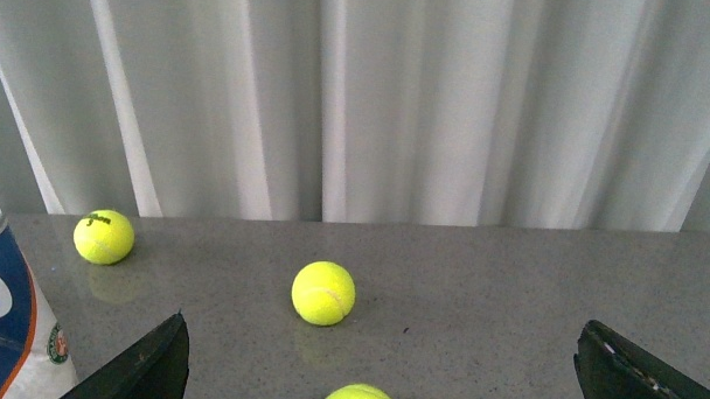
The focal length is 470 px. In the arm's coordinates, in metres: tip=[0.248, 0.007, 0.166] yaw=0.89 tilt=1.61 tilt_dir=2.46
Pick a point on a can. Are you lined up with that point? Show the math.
Can: at (4, 333)
Where the gripper would land, going straight down: below the image
Offset right in the image ≈ -0.197 m
Offset up in the image ≈ 0.120 m
Image right, in the arm's axes = (cos(yaw), sin(yaw)) = (cos(0.89), sin(0.89)) = (0.629, 0.777)
Image up, in the arm's axes = (-sin(yaw), cos(yaw)) = (-0.777, 0.629)
Move = offset right × image right + offset up × image up = -0.197 × (0.629, 0.777) + 0.120 × (-0.777, 0.629) = (-0.217, -0.078) m
New position = tip + move = (0.248, 0.007) + (-0.217, -0.078) = (0.031, -0.071) m
Distance to move = √((-0.217)² + (-0.078)²) = 0.231 m
Lined up (within 0.02 m)? 0.231 ≥ 0.02, so no
